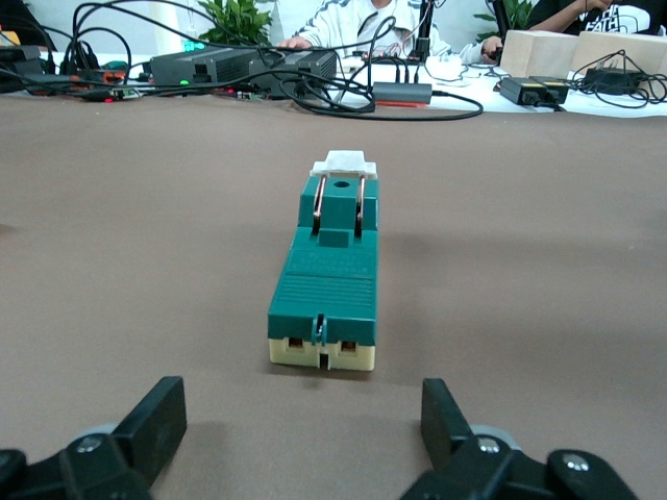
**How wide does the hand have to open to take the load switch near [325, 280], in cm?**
Best guess: 4.3 cm.

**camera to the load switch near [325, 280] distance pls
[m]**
Maybe 0.175 m.

